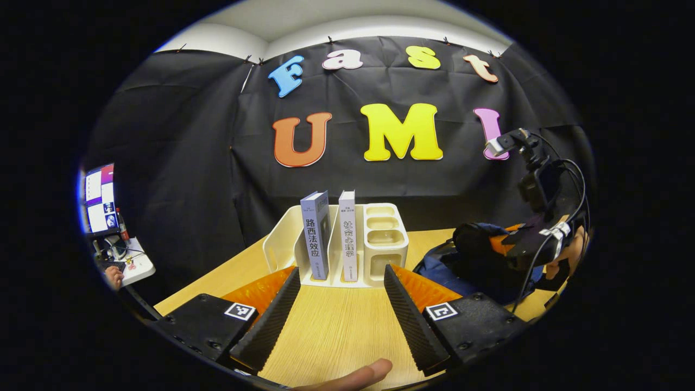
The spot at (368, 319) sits 245 mm from the camera.
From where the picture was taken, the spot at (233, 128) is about 736 mm away.
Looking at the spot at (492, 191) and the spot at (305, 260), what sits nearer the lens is the spot at (305, 260).
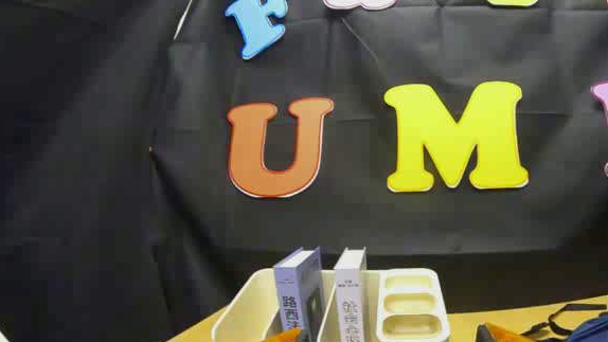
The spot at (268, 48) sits 931 mm from the camera.
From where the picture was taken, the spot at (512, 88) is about 675 mm away.
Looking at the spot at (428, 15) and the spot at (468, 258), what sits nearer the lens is the spot at (468, 258).
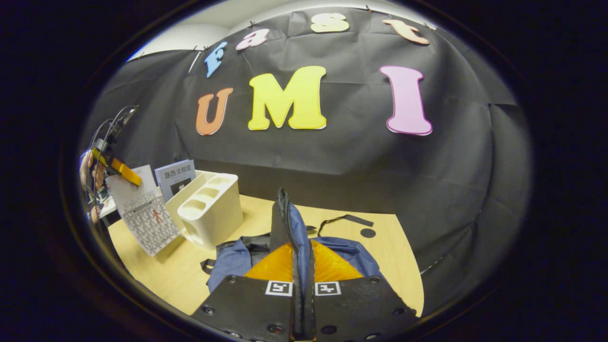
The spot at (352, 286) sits 62 mm from the camera.
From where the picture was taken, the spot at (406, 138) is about 404 mm away.
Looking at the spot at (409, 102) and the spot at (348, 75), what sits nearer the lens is the spot at (409, 102).
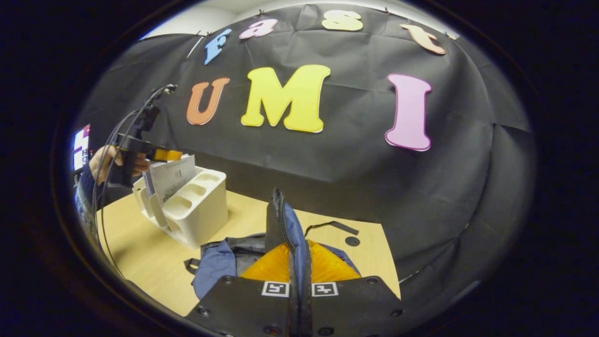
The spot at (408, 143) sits 417 mm from the camera.
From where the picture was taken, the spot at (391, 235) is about 508 mm away.
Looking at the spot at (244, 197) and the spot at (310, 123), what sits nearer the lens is the spot at (310, 123).
